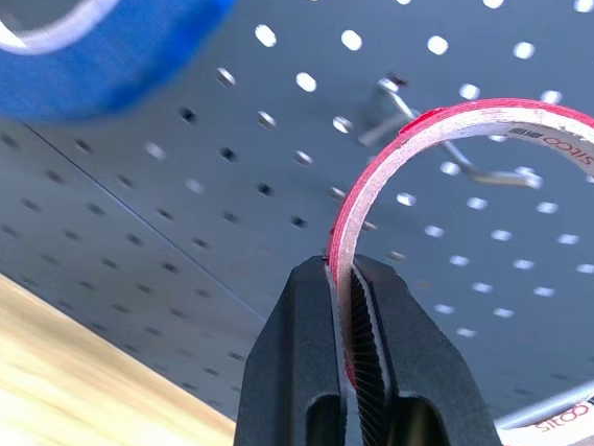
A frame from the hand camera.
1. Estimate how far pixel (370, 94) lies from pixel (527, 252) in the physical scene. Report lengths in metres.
Just about 0.107 m.
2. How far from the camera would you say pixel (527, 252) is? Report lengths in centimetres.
I'd estimate 19.2 cm.
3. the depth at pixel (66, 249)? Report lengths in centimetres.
Looks like 22.2 cm.
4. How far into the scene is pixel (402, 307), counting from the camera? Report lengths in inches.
Maybe 2.9 in.
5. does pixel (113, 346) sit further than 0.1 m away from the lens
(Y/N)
Y.
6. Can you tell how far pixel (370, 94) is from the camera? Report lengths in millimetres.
Somewhere near 159 mm.
